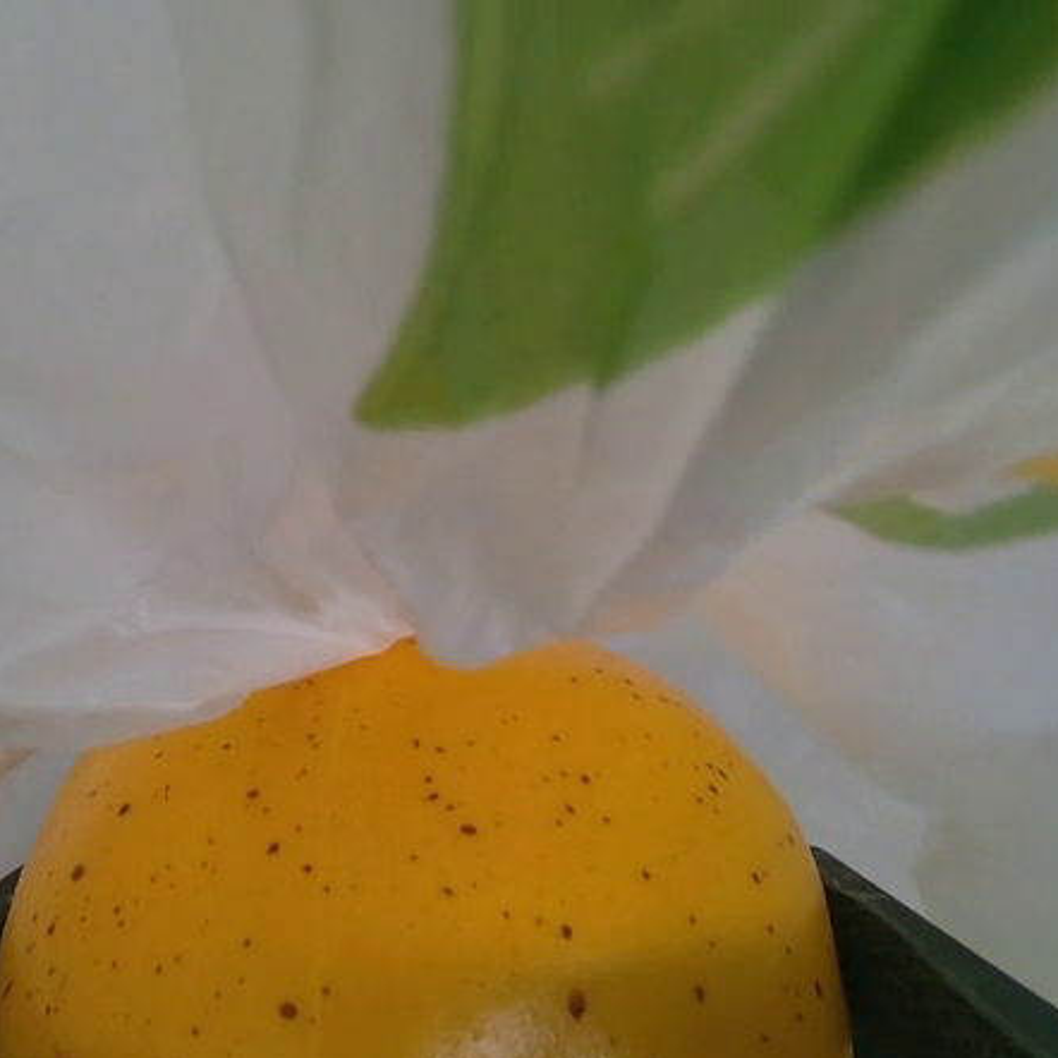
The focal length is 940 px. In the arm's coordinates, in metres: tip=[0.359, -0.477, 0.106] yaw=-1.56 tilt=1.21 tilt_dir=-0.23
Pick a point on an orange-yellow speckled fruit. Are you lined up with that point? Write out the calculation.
Orange-yellow speckled fruit: at (420, 922)
Spot straight below the gripper: (429, 901)
Gap right in the image ≈ -0.017 m
Gap up in the image ≈ -0.012 m
Image right, in the arm's axes = (cos(yaw), sin(yaw)) = (cos(-1.56), sin(-1.56)) = (0.011, -1.000)
Image up, in the arm's axes = (-sin(yaw), cos(yaw)) = (1.000, 0.011)
Move = gap right × image right + gap up × image up = -0.017 × (0.011, -1.000) + (-0.012) × (1.000, 0.011) = (-0.012, 0.017) m
Goal = tip + move = (0.359, -0.477) + (-0.012, 0.017) = (0.347, -0.460) m
Length of the move = √((-0.012)² + 0.017²) = 0.021 m
Lined up (within 0.02 m)? 0.021 ≥ 0.02, so no
